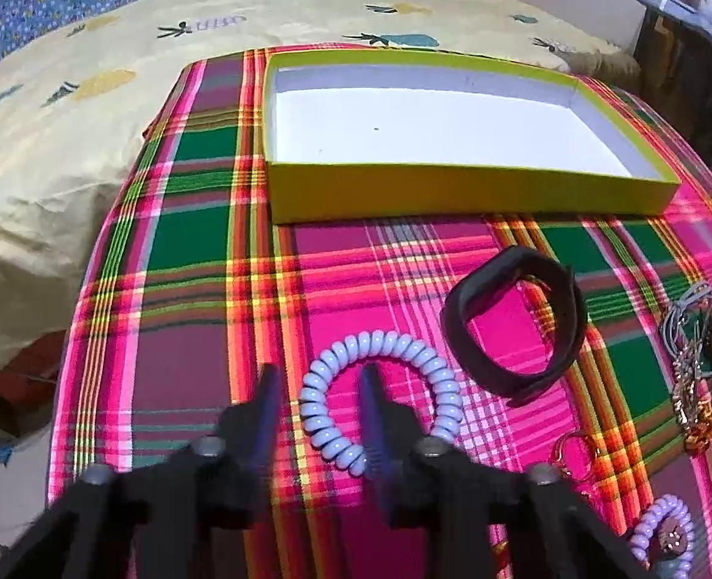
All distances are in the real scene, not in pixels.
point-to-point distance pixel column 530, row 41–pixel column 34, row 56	1.291 m
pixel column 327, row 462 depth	0.111 m
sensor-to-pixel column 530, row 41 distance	0.694 m
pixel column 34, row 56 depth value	0.569 m
